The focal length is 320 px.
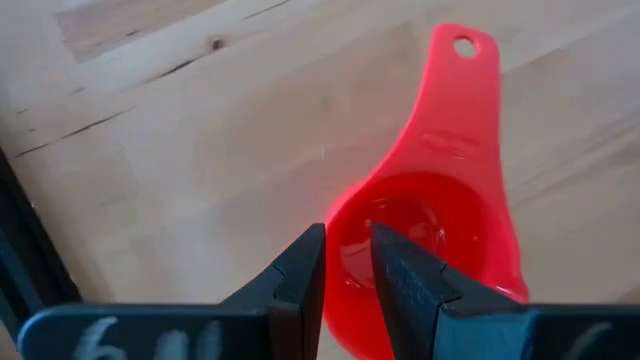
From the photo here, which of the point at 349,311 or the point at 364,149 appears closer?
the point at 349,311

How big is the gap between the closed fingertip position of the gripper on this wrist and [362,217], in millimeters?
18

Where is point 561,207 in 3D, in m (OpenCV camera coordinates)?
(0.131, 0.013, 0.175)

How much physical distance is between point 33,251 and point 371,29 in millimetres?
199

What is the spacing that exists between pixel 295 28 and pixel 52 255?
16.6cm

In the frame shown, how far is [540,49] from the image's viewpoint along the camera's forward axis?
169mm

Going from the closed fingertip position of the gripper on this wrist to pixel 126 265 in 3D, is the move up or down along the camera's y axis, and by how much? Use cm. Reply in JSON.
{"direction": "down", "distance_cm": 2.3}

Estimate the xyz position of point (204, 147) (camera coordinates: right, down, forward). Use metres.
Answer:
(-0.059, -0.018, 0.163)

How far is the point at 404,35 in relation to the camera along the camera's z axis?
0.17m

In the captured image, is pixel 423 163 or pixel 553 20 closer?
pixel 423 163

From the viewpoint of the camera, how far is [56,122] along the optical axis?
15.8 cm

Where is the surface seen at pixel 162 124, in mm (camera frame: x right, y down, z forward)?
(-80, -29, 161)

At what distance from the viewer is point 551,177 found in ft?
0.57

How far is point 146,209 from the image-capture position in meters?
0.16

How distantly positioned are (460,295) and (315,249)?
3.5 cm

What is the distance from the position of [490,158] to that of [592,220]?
10.6cm

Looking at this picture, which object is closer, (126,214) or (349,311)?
(349,311)

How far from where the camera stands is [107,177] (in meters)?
0.16

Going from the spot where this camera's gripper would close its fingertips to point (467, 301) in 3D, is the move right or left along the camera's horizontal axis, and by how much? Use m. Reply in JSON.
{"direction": "right", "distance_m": 0.016}

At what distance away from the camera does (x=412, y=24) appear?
16.4 cm

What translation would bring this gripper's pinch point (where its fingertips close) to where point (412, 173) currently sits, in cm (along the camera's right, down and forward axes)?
(2.3, -2.2, 1.0)

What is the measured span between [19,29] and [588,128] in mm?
293

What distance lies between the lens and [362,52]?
0.538 ft

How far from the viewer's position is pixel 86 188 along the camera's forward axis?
0.16m

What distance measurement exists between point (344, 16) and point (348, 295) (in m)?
0.13
